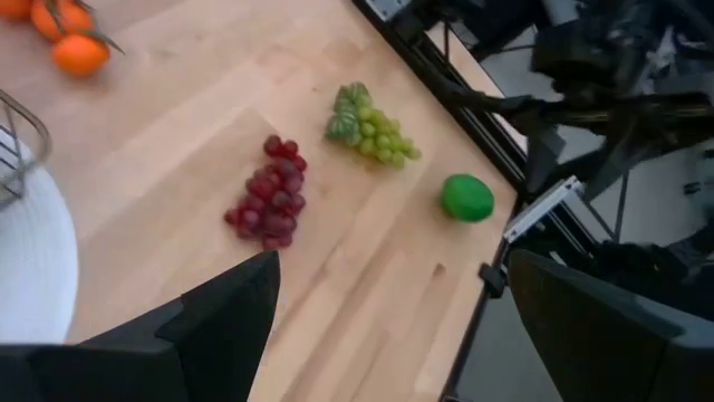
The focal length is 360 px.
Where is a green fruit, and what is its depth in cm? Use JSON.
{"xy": [466, 198], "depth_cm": 51.9}
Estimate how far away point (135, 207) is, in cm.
33.8
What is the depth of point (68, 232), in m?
0.303
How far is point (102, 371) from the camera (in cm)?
4.4
